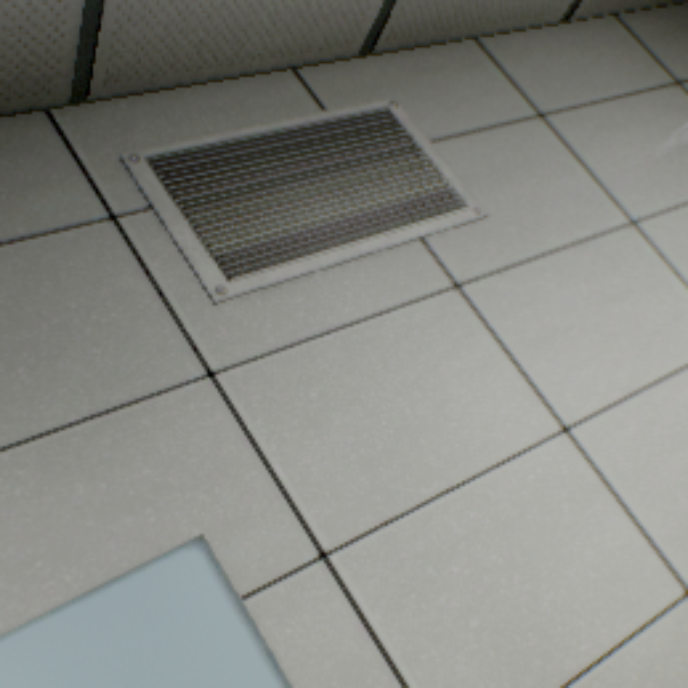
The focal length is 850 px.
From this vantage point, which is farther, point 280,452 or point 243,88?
point 243,88

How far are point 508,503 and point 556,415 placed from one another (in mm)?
337

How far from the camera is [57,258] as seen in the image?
6.39 ft

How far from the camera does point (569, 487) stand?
7.08ft

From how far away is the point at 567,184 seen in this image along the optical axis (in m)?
2.89

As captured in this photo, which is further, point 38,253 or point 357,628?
point 38,253

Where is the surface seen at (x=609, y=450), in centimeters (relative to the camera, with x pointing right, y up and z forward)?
(68, -29, 229)

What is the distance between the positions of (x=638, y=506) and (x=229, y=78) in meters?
1.63

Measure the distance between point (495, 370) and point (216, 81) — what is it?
3.77ft

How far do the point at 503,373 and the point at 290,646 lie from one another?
99 cm

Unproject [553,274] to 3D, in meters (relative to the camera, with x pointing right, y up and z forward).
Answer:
(0.60, 0.18, 2.61)

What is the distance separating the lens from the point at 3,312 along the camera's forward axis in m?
1.81

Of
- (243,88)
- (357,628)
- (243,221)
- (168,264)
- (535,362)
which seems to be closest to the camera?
(357,628)

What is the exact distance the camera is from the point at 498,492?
206cm

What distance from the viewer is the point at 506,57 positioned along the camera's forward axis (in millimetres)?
3195

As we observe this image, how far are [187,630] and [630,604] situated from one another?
1.15 metres

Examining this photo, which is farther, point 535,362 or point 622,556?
point 535,362

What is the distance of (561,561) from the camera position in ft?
6.62

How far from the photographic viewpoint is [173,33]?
2251 millimetres

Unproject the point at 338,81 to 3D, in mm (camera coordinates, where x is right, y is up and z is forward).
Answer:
(-34, 796, 2748)

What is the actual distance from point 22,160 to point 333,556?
1.22 m

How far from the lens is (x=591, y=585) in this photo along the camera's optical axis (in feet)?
6.59

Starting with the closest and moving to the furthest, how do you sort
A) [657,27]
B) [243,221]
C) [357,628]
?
[357,628]
[243,221]
[657,27]
